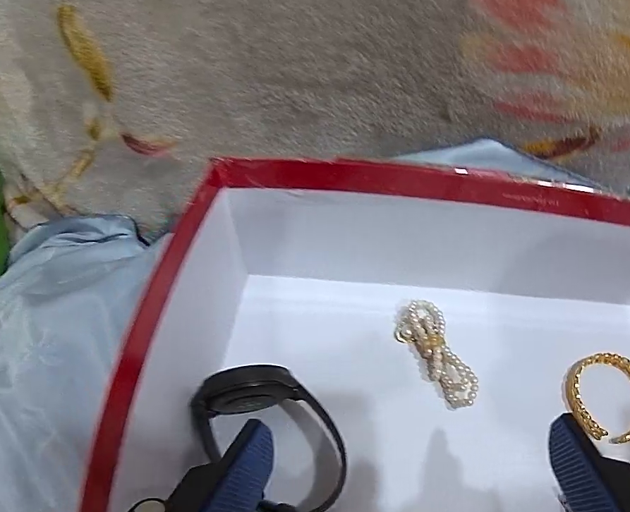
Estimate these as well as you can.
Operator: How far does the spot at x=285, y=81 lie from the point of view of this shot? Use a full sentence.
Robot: The distance between the lens and the spot at x=285, y=81 is 0.232 m.
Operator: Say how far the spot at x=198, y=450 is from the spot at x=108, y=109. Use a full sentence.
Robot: The straight-line distance between the spot at x=198, y=450 and the spot at x=108, y=109 is 0.211 m.
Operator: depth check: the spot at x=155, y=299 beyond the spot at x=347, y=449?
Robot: no
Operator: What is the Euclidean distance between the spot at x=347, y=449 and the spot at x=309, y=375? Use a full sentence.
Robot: The distance of the spot at x=347, y=449 from the spot at x=309, y=375 is about 0.046 m.
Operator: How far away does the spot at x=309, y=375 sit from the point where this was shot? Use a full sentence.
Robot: From the viewpoint of this photo, the spot at x=309, y=375 is 0.227 m away.
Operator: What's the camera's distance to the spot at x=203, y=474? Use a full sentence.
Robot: From where the picture was taken, the spot at x=203, y=474 is about 0.085 m away.
